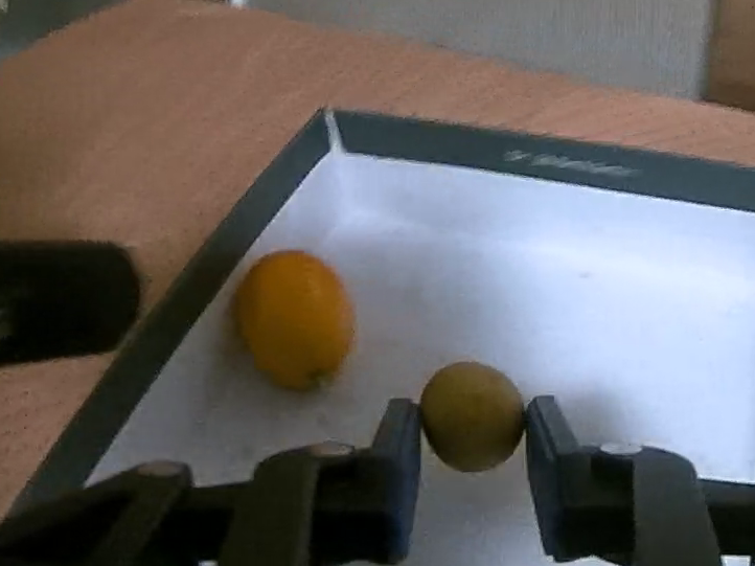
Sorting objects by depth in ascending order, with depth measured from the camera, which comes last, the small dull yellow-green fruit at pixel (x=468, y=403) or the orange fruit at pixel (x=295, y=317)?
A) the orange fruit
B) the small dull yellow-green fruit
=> A) the orange fruit
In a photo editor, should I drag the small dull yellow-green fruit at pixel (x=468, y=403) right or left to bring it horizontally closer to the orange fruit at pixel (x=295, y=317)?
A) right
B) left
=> B) left
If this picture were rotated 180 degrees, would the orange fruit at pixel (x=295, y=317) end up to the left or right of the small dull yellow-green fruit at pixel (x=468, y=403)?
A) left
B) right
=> B) right
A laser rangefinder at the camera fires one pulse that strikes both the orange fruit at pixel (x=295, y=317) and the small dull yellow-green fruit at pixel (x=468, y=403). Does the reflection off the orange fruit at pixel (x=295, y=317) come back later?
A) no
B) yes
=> B) yes
